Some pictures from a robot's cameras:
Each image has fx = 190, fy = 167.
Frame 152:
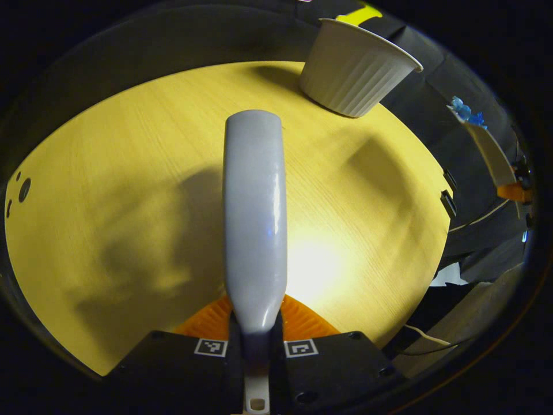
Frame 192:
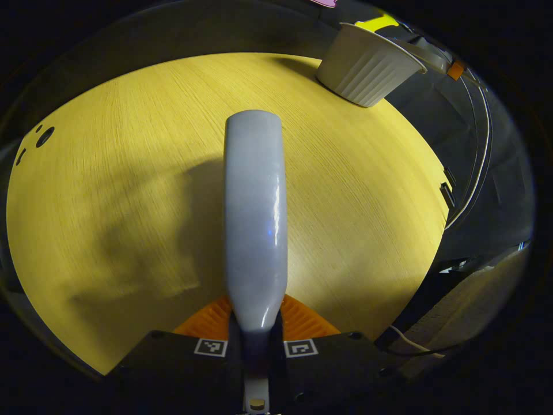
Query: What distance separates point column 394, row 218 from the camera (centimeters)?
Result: 22.0 centimeters
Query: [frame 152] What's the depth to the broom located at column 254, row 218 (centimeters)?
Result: 9.6 centimeters
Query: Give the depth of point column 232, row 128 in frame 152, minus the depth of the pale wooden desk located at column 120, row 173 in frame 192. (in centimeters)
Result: -3.5 centimeters
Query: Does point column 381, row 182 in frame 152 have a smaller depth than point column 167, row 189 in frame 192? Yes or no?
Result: No
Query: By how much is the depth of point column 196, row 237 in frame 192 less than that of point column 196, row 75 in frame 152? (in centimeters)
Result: 7.8 centimeters
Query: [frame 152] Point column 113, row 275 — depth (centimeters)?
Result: 11.7 centimeters
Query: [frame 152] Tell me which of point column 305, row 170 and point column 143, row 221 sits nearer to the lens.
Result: Point column 143, row 221
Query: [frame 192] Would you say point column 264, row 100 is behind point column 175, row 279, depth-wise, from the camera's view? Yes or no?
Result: Yes
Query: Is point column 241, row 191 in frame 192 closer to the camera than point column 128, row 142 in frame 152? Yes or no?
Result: Yes
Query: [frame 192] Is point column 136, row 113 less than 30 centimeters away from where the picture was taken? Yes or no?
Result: Yes
